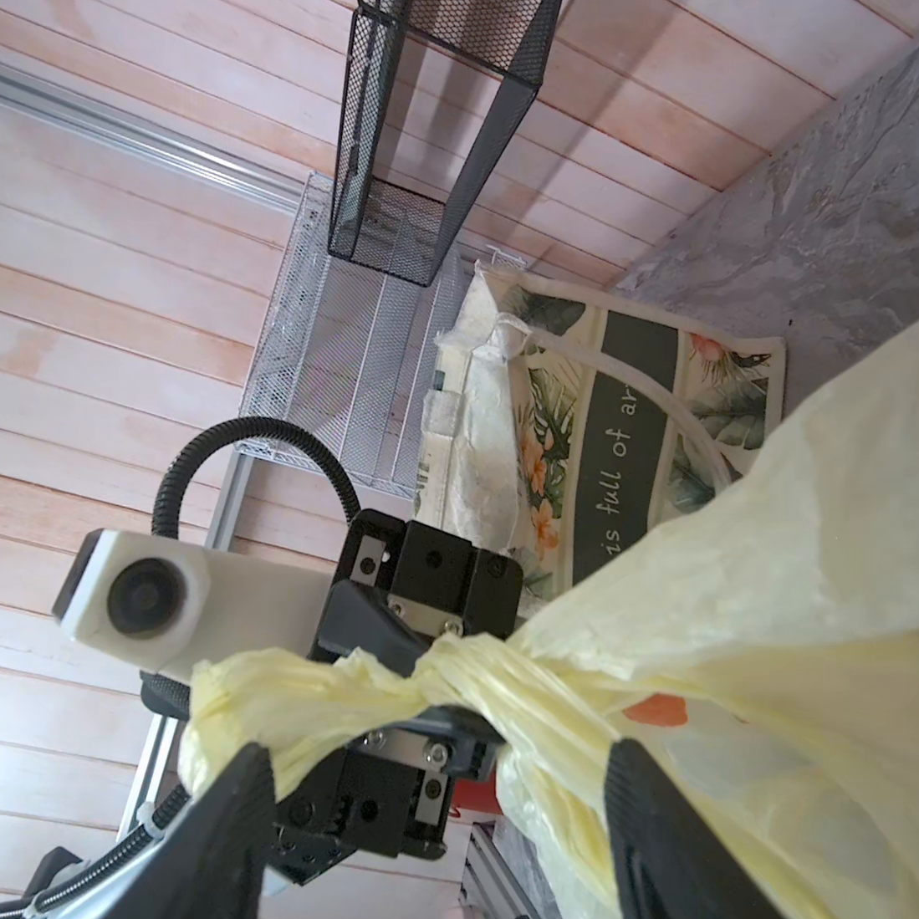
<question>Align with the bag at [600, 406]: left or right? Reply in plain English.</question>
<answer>To center on the bag at [600, 406], the arm must translate right.</answer>
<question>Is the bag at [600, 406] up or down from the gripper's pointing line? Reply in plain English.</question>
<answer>In the gripper's frame, the vertical direction toward the bag at [600, 406] is down.</answer>
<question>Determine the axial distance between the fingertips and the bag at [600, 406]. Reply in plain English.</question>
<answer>Along the tool axis, the bag at [600, 406] sits beyond the tool tip by 34.1 cm.</answer>
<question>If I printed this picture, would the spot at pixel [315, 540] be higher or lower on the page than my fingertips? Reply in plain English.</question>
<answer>The spot at pixel [315, 540] is higher in the picture.</answer>
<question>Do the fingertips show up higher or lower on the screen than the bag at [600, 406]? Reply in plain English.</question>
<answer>In the frame, the fingertips appear lower than the bag at [600, 406].</answer>
